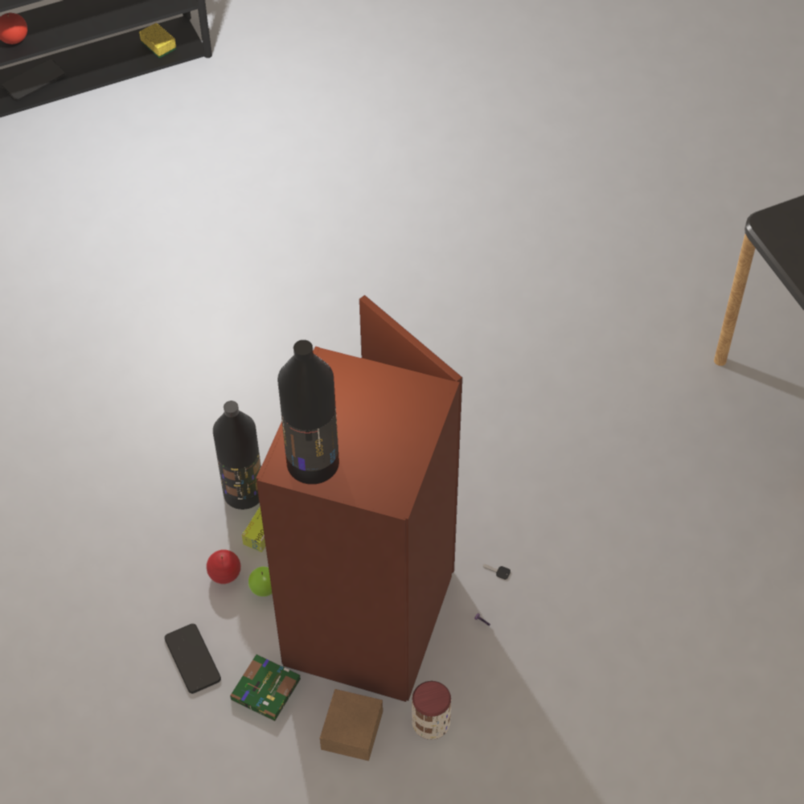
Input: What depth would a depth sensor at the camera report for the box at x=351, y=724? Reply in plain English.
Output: 310 cm or so.
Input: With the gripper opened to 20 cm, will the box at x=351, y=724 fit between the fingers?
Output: Yes.
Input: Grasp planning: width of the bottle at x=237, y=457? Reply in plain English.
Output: Around 8 cm across.
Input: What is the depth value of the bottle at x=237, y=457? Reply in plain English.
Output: The bottle at x=237, y=457 sits about 329 cm away.
